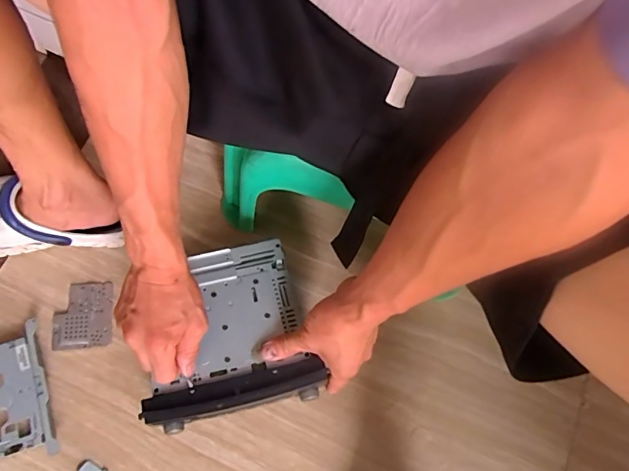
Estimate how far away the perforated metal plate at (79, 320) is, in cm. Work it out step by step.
Edge pixels: (83, 282), (83, 348)
Physical span ≈ 9.2 cm
Span in the image = 348 - 282 = 66 px
Focal length ≈ 450 px
Depth = focal length × physical span / span in the image = 450 × 9.2 / 66 = 62.7 cm
